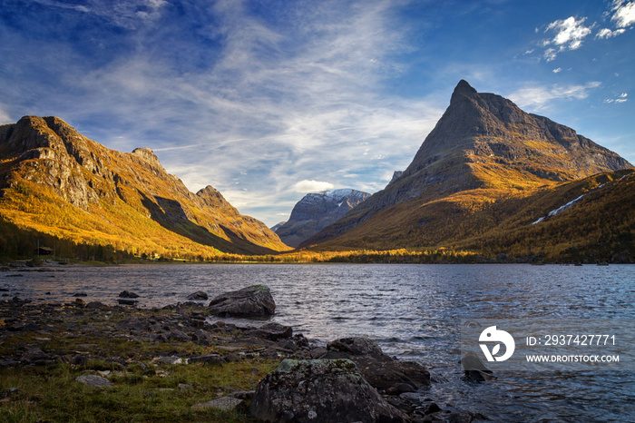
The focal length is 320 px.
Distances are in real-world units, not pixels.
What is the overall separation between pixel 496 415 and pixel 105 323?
2559cm

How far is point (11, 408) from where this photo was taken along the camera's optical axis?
7305 mm

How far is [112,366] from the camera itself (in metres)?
12.7

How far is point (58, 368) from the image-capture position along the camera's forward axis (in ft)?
38.2

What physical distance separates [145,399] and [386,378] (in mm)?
10051

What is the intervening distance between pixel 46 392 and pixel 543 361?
22158mm

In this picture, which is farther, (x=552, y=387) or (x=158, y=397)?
(x=552, y=387)

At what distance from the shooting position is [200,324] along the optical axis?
26328mm

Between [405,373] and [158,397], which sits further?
[405,373]

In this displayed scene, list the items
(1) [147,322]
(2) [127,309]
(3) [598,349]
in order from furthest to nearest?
(2) [127,309], (1) [147,322], (3) [598,349]

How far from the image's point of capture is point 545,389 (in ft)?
46.2

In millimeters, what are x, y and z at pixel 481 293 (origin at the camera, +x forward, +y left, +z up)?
(51156, -25807, -12939)

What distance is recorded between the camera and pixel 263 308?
36.5 m

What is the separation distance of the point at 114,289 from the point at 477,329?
192 feet

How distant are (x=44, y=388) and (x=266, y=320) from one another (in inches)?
934

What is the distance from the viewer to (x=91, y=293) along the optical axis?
49.0 meters

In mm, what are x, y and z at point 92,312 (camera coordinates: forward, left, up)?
(30062, 20795, -9368)

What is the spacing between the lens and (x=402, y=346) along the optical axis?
2198 cm

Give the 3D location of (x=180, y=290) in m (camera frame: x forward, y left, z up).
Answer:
(59.22, 25.07, -14.48)

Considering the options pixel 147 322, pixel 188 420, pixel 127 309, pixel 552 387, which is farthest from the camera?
pixel 127 309

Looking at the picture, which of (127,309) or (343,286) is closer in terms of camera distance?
(127,309)

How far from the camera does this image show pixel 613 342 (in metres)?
20.8

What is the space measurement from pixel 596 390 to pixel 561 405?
2848mm
